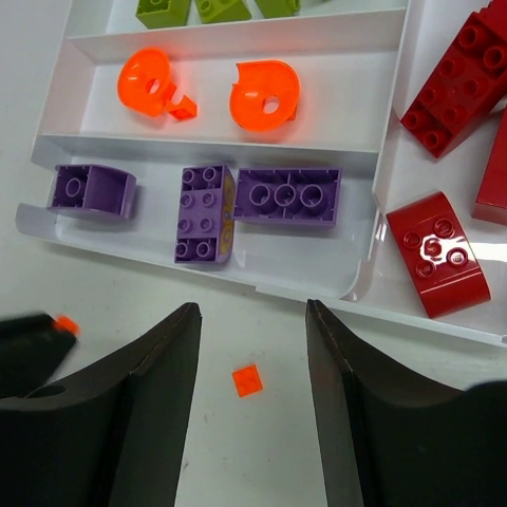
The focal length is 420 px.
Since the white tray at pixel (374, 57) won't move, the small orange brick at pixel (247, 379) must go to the right in the image to meet it.
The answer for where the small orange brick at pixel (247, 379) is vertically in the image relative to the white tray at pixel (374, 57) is down.
